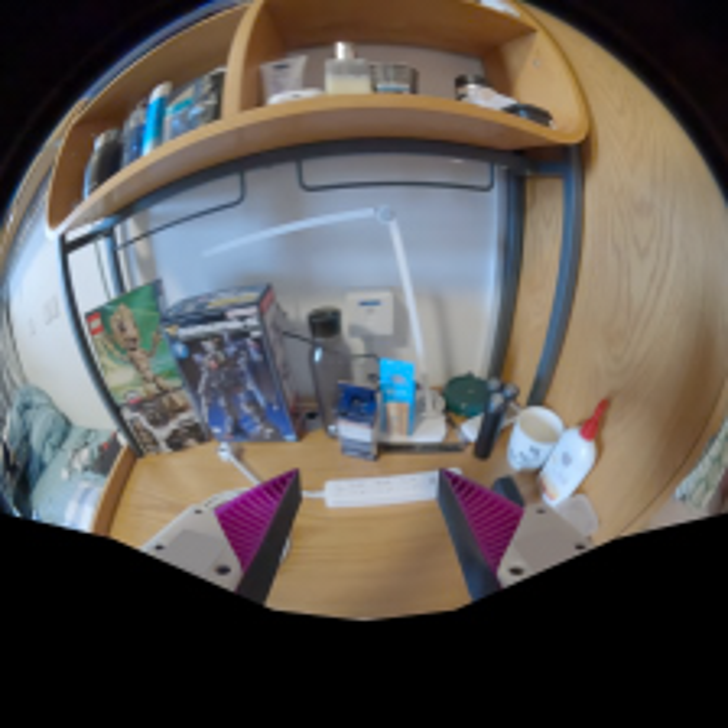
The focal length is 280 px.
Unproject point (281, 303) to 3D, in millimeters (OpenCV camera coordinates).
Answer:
(-173, -122, 563)

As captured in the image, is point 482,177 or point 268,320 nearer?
point 268,320

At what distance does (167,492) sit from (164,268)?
48.3 centimetres

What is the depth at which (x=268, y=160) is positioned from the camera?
30.9 centimetres

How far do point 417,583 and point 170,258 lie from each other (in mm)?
755

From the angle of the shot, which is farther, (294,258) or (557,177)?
(294,258)

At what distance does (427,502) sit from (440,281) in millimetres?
427

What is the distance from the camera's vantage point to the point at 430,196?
18.46 inches

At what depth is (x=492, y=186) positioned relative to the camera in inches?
13.79

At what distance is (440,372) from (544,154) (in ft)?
1.791

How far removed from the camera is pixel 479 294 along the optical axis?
0.582 meters

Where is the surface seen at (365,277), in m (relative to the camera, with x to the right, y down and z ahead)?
(0.002, -0.170, 0.550)

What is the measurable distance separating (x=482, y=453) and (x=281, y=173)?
0.636 m

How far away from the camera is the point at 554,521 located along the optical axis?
78 millimetres

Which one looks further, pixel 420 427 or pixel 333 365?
pixel 420 427

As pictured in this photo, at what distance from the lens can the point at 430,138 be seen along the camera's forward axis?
30.4 cm

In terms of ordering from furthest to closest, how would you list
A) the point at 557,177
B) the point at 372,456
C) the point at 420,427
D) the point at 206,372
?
the point at 420,427, the point at 372,456, the point at 206,372, the point at 557,177

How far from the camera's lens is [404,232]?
506mm

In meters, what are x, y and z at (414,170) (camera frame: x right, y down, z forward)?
(0.093, -0.361, 0.438)

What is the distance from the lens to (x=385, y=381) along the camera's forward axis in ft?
1.519

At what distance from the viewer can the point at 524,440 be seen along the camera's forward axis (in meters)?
0.403

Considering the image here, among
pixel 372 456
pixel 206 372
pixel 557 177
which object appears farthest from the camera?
pixel 372 456

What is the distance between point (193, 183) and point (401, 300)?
46.1 centimetres
